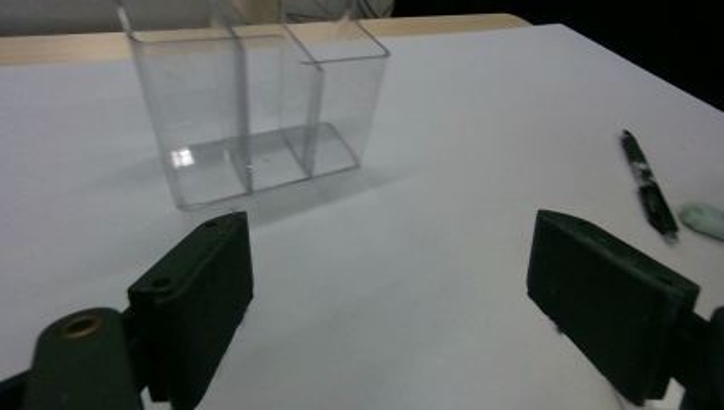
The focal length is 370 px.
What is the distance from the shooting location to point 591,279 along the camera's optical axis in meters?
0.076

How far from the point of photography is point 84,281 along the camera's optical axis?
0.176 m

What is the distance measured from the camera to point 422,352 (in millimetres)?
184

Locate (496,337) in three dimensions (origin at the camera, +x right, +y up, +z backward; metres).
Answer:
(0.072, -0.071, -0.197)

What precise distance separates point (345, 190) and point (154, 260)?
12.1cm

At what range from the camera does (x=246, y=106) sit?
17.9 cm

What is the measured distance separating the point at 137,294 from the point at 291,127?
16.3 centimetres

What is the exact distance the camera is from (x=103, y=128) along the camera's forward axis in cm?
24.9

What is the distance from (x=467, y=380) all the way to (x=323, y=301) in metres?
0.080

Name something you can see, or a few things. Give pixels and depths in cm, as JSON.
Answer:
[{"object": "black pen", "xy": [648, 183], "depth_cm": 31.1}]

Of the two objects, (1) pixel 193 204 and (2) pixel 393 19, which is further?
(2) pixel 393 19

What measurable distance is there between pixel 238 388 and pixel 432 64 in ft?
1.227

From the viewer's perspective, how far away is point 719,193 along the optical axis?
336 mm

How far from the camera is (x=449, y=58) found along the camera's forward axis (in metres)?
0.433

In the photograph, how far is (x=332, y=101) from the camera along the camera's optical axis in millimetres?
218

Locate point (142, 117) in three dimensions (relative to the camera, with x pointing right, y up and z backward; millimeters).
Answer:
(-157, 63, -264)

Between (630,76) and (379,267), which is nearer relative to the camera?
(379,267)

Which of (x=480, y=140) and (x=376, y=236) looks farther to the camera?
(x=480, y=140)
